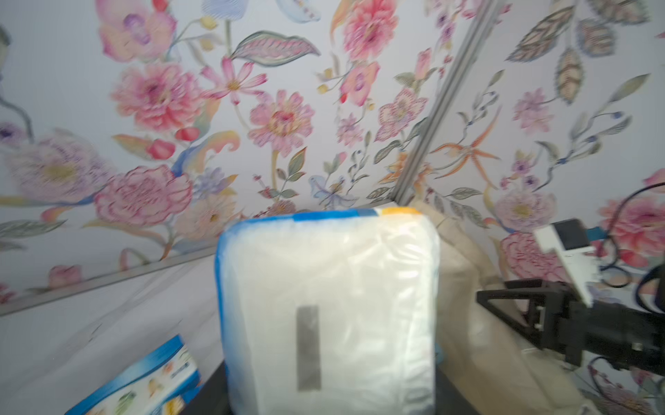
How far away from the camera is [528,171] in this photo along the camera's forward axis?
22.21 inches

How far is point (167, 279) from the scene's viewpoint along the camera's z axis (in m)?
0.500

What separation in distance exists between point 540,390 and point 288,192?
0.566 meters

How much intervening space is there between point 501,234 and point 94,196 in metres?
0.916

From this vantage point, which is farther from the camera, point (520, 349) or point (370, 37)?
point (370, 37)

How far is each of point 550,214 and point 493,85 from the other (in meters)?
0.324

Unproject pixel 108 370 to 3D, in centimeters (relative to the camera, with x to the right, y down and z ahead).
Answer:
(-35.9, 25.8, 38.0)

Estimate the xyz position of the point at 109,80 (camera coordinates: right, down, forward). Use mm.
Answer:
(-312, -162, 331)

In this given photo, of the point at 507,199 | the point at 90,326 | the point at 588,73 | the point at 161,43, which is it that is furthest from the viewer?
the point at 507,199

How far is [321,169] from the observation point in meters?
0.655

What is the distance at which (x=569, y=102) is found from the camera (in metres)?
0.486

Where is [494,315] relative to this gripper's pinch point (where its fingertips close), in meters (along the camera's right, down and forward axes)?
(0.229, 0.097, 0.229)

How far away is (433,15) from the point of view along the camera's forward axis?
0.522m

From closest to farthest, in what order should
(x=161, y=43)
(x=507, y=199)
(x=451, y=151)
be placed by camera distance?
(x=161, y=43) < (x=507, y=199) < (x=451, y=151)

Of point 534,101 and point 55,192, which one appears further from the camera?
point 534,101

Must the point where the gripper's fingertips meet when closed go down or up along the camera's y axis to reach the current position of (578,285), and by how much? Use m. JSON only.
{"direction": "down", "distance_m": 0.036}

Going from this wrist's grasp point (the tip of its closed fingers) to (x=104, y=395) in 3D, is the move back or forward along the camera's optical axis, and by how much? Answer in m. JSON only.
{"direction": "forward", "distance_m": 0.200}

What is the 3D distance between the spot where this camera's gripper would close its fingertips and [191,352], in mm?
457

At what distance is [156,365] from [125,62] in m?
0.401

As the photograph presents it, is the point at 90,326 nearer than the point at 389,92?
Yes

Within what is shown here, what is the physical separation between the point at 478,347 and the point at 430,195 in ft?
1.765

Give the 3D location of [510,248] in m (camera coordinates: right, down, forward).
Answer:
(0.484, 0.115, 0.624)

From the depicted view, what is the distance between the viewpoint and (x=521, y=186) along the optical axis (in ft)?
1.907

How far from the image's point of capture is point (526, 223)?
1.914ft

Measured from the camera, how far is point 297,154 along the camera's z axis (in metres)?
0.580

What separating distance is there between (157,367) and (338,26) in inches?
23.52

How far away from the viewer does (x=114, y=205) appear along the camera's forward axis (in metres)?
0.432
